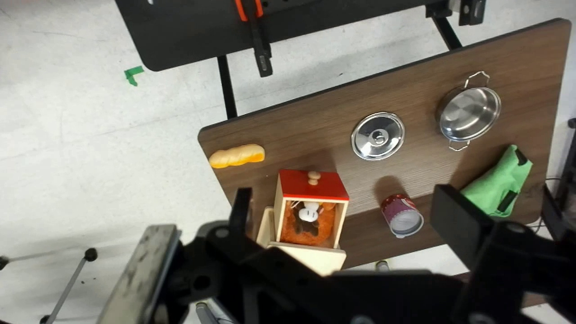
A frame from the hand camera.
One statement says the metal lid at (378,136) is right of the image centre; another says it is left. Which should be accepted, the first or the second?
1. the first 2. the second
1. the first

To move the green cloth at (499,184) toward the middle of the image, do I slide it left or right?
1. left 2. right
1. left

